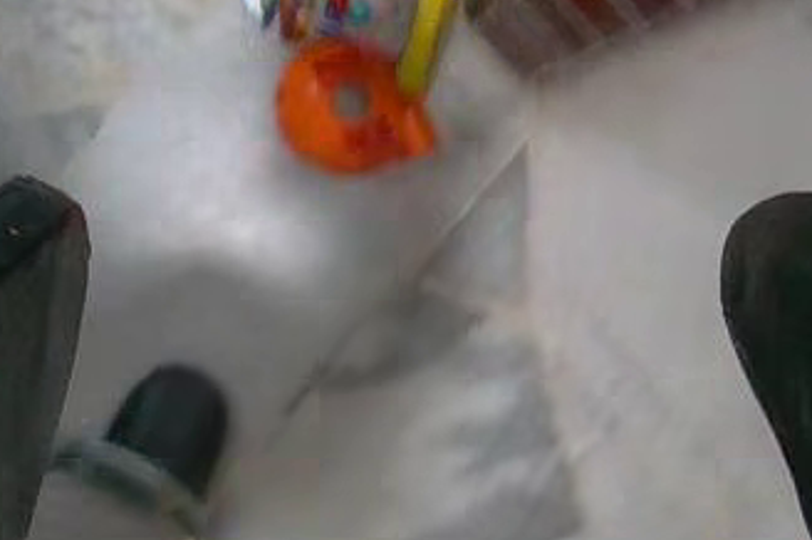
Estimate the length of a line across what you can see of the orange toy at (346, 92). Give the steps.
Actual span ~ 8.2 cm
Endpoints: (333, 41), (368, 170)
Apparent span = sqrt((368 - 333)**2 + (170 - 41)**2) = 134 px
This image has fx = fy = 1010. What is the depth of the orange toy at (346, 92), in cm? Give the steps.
Depth = focal length * actual span / apparent span = 1010 * 8.2 / 134 = 61.8 cm
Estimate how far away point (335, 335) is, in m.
0.639
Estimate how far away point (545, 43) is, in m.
0.555
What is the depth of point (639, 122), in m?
0.648
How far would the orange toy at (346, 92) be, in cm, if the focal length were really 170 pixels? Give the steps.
Depth = focal length * actual span / apparent span = 170 * 8.2 / 134 = 10.4 cm
